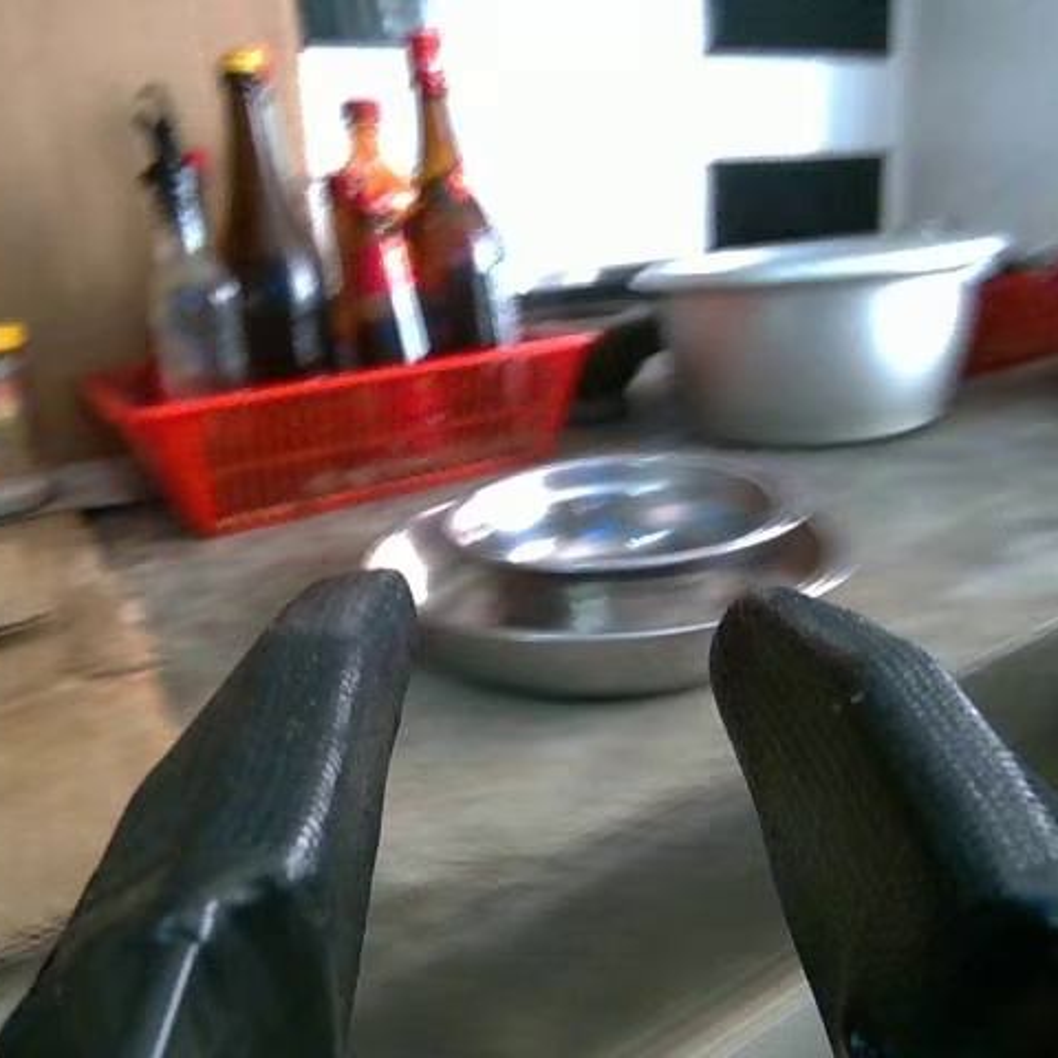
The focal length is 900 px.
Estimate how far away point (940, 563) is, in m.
0.393
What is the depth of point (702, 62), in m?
0.901
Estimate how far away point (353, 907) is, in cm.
6.9
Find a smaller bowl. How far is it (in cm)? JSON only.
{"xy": [602, 516], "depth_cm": 41.3}
